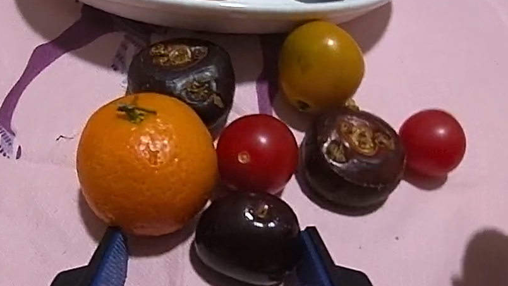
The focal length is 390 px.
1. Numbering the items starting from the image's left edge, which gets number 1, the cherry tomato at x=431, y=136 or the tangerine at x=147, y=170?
The tangerine
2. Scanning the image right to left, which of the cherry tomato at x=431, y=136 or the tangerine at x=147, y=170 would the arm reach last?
The tangerine
